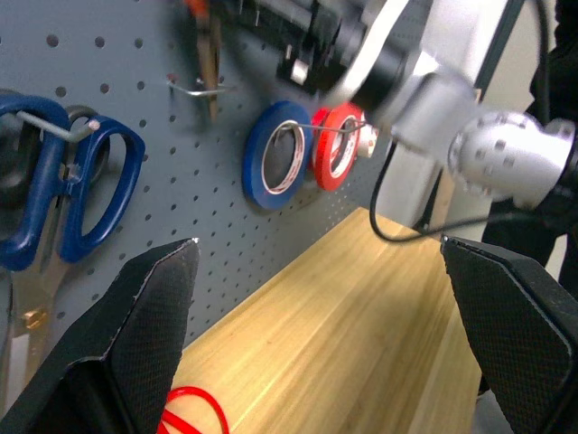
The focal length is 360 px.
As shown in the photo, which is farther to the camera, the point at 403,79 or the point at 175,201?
the point at 175,201

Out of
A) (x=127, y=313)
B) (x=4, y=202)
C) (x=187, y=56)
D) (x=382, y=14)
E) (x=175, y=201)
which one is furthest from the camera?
(x=175, y=201)

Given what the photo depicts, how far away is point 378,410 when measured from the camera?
358 mm

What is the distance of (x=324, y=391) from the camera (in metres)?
0.367

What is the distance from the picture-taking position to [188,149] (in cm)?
27.0

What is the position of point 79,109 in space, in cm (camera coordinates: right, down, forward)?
(-10.5, -5.6, 17.7)

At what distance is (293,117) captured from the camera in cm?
35.7

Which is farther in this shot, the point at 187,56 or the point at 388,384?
the point at 388,384

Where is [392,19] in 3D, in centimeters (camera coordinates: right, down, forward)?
(5.8, -11.1, 19.2)

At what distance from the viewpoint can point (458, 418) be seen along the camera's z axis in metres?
0.364

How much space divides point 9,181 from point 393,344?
0.413 m

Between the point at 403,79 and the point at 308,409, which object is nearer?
the point at 403,79

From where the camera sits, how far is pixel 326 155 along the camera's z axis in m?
0.414

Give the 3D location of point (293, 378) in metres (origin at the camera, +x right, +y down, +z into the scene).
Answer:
(0.007, 0.167, 0.374)

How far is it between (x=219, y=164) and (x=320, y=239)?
0.329 m

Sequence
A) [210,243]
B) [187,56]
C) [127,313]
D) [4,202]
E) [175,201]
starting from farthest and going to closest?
[210,243] > [175,201] > [187,56] > [4,202] > [127,313]

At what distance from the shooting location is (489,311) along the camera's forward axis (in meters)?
0.080

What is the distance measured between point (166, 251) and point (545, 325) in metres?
0.080

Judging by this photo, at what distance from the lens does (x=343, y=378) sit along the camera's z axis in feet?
1.257

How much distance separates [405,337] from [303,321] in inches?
5.14

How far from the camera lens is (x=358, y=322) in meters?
0.455

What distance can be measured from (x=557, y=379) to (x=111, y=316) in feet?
0.261

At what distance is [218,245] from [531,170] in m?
0.271
